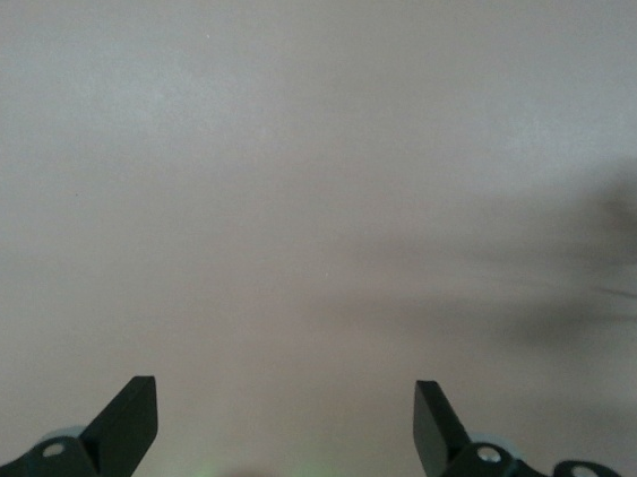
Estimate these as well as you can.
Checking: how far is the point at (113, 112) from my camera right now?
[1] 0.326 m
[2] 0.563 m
[2] 0.563 m
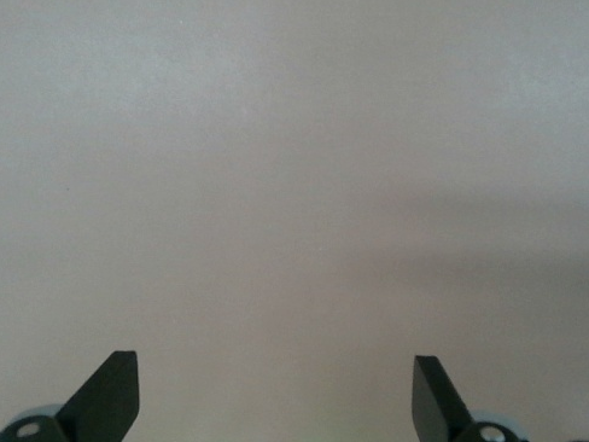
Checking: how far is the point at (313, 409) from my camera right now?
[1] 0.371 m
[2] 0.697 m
[2] 0.697 m
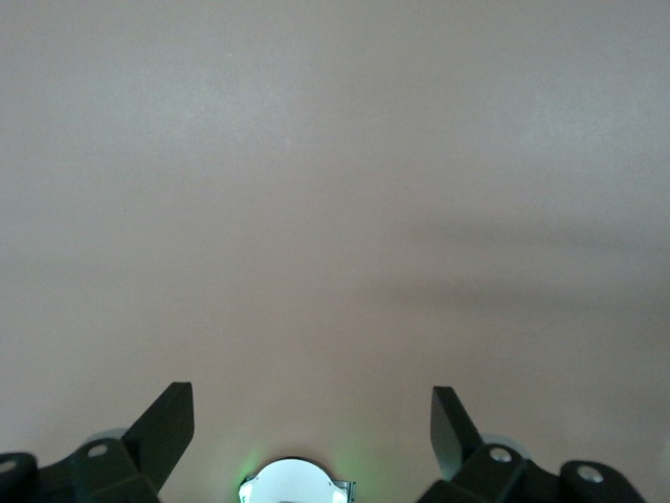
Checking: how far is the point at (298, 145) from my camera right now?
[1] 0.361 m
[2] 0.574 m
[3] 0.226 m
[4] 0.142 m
[2] 0.574 m
